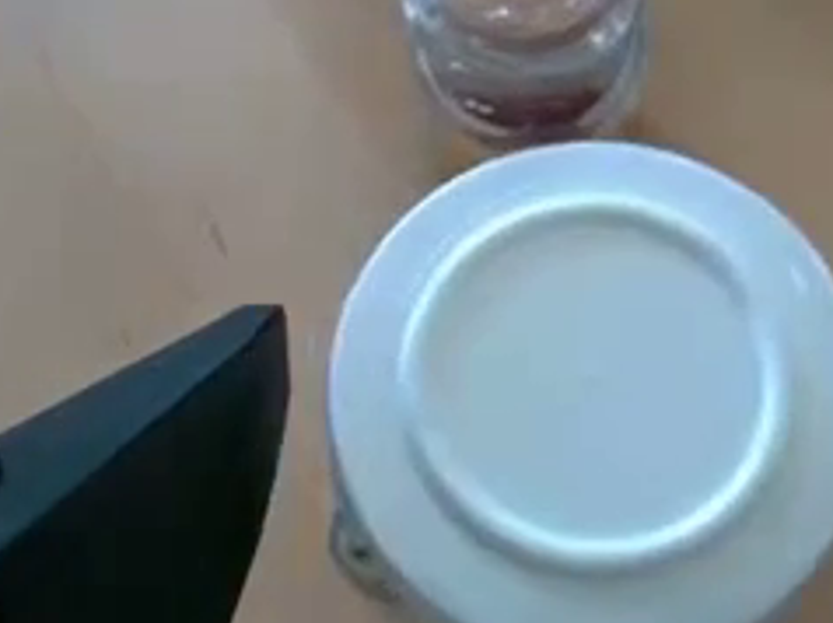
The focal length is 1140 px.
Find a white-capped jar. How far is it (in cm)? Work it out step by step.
Position in the image: (596, 365)
Opposite edges: (361, 270), (814, 569)
Apparent span = √((814 − 361)² + (569 − 270)²) = 543 px
Actual span ≈ 4.4 cm
Depth = focal length × actual span / apparent span = 1140 × 4.4 / 543 = 9.2 cm
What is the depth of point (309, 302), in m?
0.21
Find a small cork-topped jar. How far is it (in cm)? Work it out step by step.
Position in the image: (526, 15)
Opposite edges: (411, 38), (643, 2)
Apparent span = √((643 − 411)² + (38 − 2)²) = 235 px
Actual span ≈ 3.8 cm
Depth = focal length × actual span / apparent span = 1140 × 3.8 / 235 = 18.4 cm
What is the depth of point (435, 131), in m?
0.23
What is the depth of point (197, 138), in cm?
23.1
